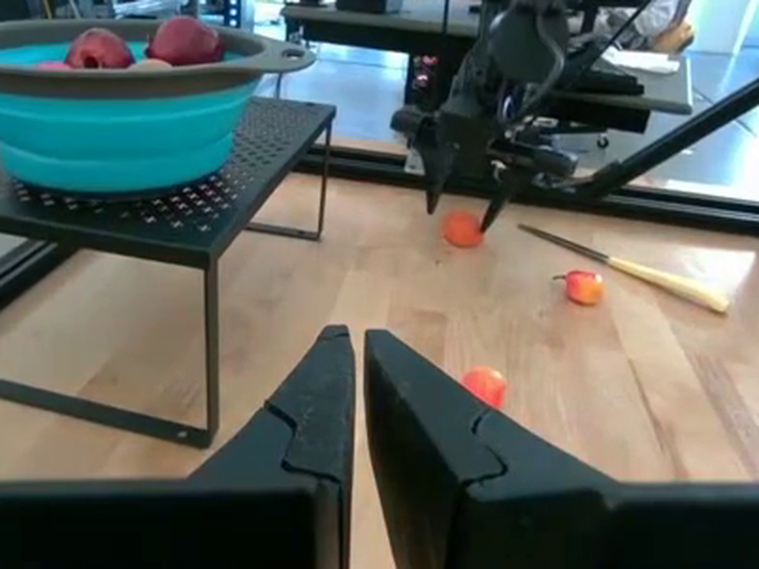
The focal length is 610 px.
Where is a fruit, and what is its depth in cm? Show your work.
Position in the image: (185, 42)
Endpoints: (149, 41), (221, 41)
Size in the image = 221 - 149 = 72 px
Real size: about 4.7 cm
Depth = focal length * real size / size in the image = 610 * 4.7 / 72 = 39.8 cm
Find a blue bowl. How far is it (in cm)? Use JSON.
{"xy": [113, 132], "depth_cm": 30.8}
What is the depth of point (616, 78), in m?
1.006
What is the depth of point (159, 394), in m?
0.404
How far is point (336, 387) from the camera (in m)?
0.081
